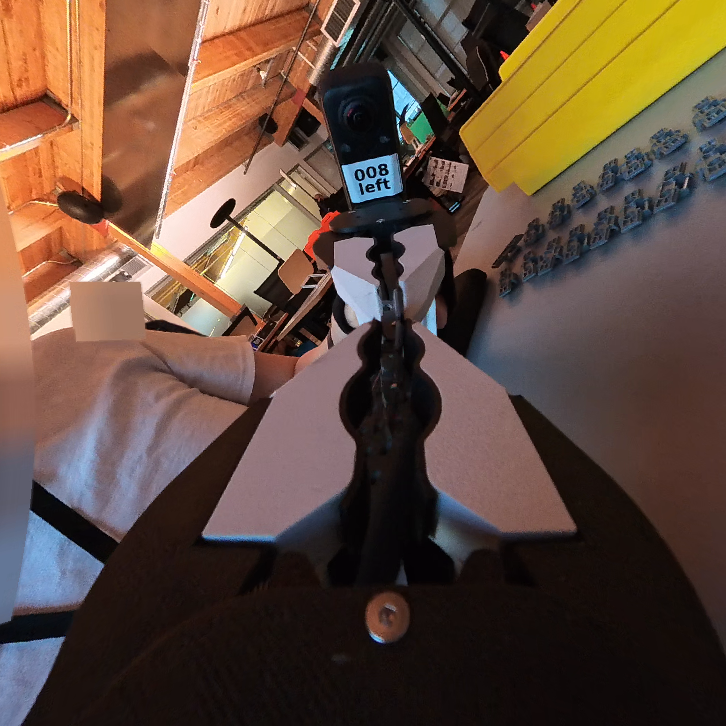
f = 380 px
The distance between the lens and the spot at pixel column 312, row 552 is 71 mm.
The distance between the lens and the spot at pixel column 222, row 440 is 86 mm.
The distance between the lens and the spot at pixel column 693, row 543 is 103 mm.
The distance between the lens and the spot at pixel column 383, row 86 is 218 mm.
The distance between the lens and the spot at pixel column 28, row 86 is 3403 mm.
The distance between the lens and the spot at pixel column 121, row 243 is 4961 mm.
